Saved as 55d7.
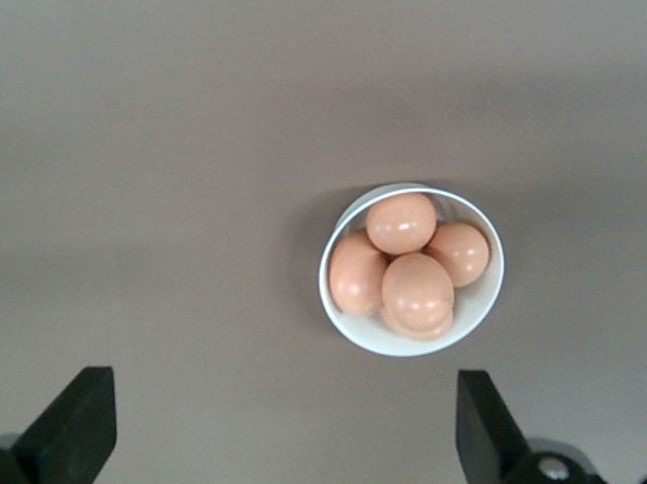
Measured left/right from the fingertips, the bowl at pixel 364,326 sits 3.5 cm right.
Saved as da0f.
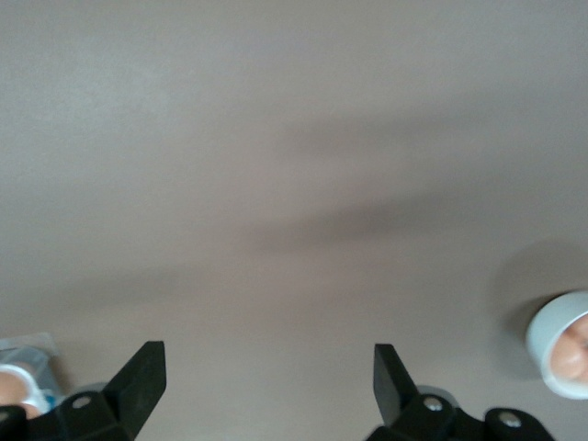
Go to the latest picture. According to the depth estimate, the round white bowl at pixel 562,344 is 36.6 cm from the camera.
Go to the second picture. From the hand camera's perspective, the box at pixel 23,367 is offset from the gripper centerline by 11.0 cm down.
